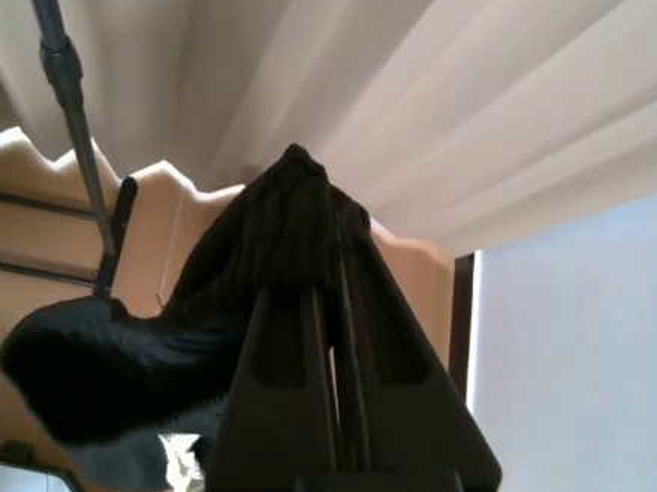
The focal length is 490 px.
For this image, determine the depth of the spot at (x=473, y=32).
The depth of the spot at (x=473, y=32) is 649 mm.

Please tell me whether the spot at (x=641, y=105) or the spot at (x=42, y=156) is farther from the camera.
In terms of distance to the camera, between the spot at (x=641, y=105) and the spot at (x=42, y=156) the larger belongs to the spot at (x=42, y=156).

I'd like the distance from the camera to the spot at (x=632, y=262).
The spot at (x=632, y=262) appears at a camera distance of 1007 mm.

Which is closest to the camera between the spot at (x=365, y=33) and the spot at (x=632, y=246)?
Of the two, the spot at (x=365, y=33) and the spot at (x=632, y=246), the one nearest the camera is the spot at (x=365, y=33).

